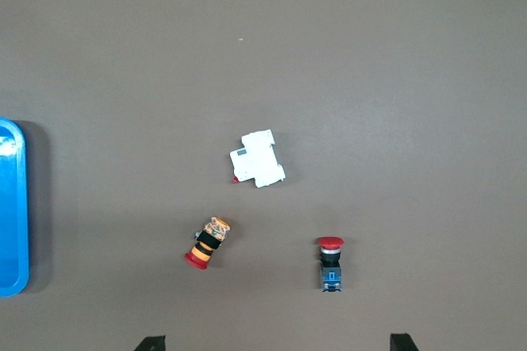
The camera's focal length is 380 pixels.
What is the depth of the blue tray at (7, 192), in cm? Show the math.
Real span ≈ 25.5 cm
Opposite edges: (7, 120), (7, 295)
Span in pixels = 295 − 120 = 175 px
Distance = focal length × real span / span in pixels = 380 × 25.5 / 175 = 55.4 cm
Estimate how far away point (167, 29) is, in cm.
55.7
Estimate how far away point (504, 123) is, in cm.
58.2
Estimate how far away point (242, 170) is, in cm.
54.6
